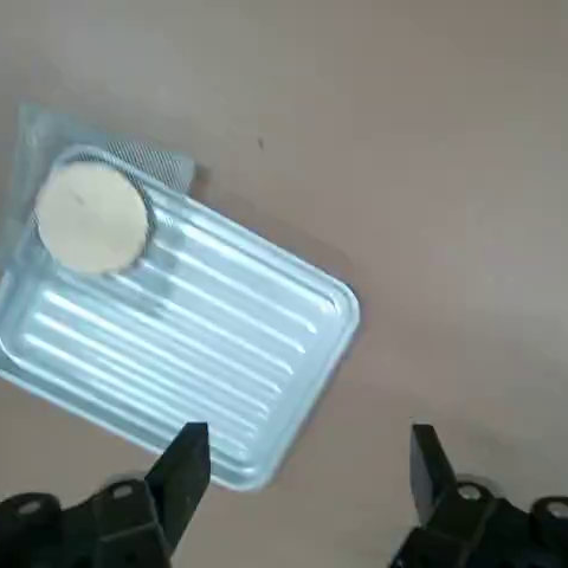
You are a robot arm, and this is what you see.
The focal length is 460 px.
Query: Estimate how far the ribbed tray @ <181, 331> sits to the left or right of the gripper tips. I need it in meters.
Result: left: 0.120 meters
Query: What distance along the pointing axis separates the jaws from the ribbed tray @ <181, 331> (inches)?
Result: 8.4 inches
